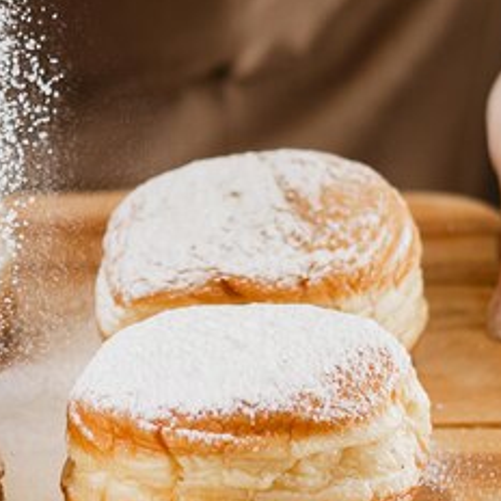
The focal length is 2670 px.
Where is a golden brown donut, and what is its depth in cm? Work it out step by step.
Location: (264, 240)
Edge pixels: (104, 240), (420, 245)
Size in pixels = sqrt((420 - 104)^2 + (245 - 240)^2) = 316 px
True size: about 9.3 cm
Depth = focal length * true size / size in pixels = 2670 * 9.3 / 316 = 78.6 cm
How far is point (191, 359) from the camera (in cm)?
69.7
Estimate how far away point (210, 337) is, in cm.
70.7
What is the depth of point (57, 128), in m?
0.797
